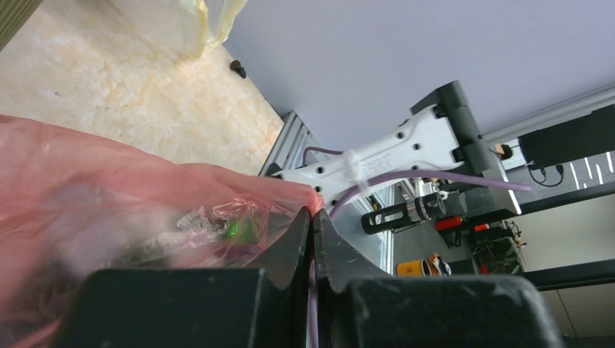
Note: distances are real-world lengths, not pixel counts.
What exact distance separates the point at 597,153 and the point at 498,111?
307mm

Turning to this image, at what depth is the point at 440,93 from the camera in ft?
1.00

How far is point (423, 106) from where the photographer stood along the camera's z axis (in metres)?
0.34

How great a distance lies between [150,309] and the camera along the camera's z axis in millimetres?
31

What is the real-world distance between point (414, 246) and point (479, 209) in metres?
1.63

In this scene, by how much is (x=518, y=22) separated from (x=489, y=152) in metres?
0.47

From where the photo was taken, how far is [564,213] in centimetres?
442.4

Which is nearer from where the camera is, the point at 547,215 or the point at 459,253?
the point at 547,215

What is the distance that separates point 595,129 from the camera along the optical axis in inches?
31.00

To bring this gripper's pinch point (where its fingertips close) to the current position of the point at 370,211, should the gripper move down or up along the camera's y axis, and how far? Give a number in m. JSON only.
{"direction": "down", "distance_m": 0.103}

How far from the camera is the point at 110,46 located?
467 millimetres

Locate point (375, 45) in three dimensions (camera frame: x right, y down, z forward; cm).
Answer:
(14.0, -28.8, 69.8)

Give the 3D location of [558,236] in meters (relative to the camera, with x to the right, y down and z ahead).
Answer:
(3.479, 0.889, 4.392)

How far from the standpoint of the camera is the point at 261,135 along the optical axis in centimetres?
70.0

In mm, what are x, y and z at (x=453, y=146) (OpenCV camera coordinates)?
(138, -27, 306)

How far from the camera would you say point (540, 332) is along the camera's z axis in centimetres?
3.0

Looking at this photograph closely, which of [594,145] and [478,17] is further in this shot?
[594,145]

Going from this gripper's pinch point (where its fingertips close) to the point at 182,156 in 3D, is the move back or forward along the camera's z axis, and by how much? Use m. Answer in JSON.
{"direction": "forward", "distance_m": 0.359}

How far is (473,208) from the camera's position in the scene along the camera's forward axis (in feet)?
15.28

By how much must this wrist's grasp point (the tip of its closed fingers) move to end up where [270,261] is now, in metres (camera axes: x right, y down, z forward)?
(-0.011, 0.004, -0.065)

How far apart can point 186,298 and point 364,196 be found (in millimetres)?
298

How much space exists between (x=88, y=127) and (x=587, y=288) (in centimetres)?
451.7

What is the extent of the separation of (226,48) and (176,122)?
29.0cm

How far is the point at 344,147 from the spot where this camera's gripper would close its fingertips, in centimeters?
76.0

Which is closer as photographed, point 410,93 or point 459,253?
point 410,93

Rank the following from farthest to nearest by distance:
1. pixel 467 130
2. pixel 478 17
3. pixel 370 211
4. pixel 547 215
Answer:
pixel 547 215 > pixel 370 211 > pixel 478 17 > pixel 467 130

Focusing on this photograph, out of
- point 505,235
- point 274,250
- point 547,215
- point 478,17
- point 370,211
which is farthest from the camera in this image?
point 505,235
